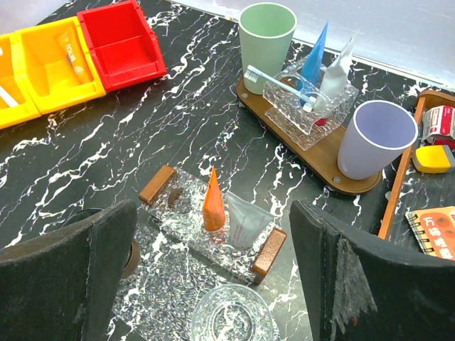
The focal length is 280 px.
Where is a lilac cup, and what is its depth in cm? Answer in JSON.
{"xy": [382, 129], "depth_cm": 38.2}
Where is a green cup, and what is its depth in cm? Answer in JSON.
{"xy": [267, 24], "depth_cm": 45.0}
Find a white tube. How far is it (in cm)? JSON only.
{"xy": [249, 219], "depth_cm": 27.4}
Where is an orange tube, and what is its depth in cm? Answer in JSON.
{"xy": [67, 40], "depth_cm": 55.1}
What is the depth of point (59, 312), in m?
0.08
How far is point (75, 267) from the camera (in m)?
0.09
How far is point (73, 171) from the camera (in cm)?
47.3
